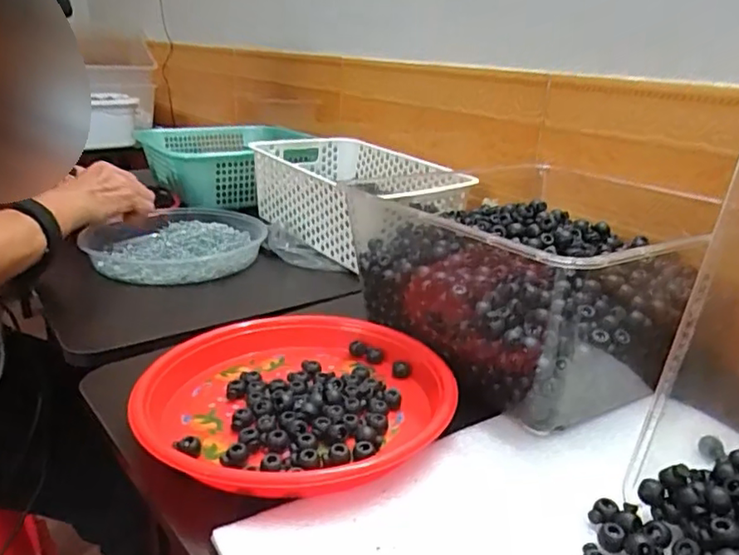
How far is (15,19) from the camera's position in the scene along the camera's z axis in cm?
114.4

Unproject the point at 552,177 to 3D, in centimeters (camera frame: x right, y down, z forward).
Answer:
(22.2, -12.1, 71.9)

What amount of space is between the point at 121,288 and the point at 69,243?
9.3 centimetres

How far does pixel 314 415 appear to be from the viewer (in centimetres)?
43.5

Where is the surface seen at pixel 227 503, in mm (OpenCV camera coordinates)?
(-89, 141, 371)

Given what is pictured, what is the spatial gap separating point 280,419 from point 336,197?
0.353m

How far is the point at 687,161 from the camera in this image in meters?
0.626

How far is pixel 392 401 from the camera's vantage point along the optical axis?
1.530ft

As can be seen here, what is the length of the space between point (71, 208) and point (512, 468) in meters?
0.597

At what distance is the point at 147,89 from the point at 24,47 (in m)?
0.442

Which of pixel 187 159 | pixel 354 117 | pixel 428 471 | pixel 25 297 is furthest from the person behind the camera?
pixel 354 117

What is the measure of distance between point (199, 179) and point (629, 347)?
0.701 meters

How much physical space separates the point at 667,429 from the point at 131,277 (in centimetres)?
58.3

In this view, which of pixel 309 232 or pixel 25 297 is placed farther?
pixel 309 232

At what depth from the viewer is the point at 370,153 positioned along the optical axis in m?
0.932

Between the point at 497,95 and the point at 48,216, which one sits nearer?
the point at 48,216

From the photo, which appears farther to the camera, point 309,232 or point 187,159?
point 187,159

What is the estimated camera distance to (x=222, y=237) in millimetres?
767

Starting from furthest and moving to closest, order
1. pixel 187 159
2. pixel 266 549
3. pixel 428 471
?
pixel 187 159 → pixel 428 471 → pixel 266 549

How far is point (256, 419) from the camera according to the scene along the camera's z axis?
0.431 meters

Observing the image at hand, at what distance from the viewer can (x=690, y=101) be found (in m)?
0.580

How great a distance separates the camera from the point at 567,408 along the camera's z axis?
43.8 centimetres

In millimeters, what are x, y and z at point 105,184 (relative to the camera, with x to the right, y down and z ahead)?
(-322, -113, 721)
